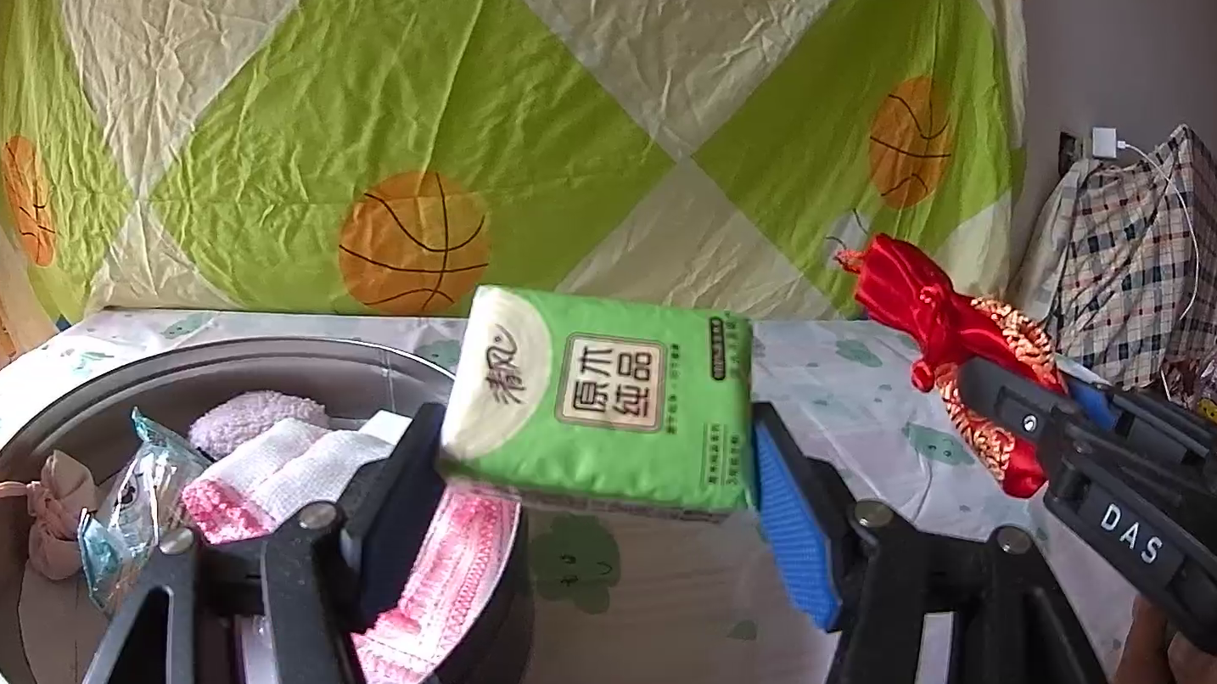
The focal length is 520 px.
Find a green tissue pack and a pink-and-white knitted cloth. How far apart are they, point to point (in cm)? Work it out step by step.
Green tissue pack: pixel (598, 404), depth ≈ 10.6 cm
Pink-and-white knitted cloth: pixel (296, 466), depth ≈ 16.7 cm
Gap in the image plane ≈ 12.5 cm
Depth gap = 16.7 − 10.6 = 6.1 cm
Total distance = √(gap in the image plane² + depth gap²) = √(12.5² + 6.1²) = 13.9 cm
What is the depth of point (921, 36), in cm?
47.7
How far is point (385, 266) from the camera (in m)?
0.462
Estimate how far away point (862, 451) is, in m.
0.308
